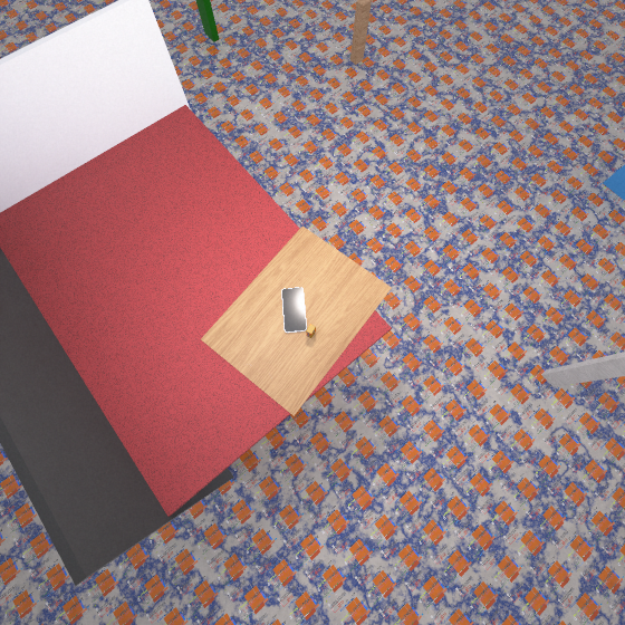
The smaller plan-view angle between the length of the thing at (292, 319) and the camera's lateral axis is 85 degrees.
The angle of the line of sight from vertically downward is 18 degrees.
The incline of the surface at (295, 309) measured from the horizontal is 0 degrees.
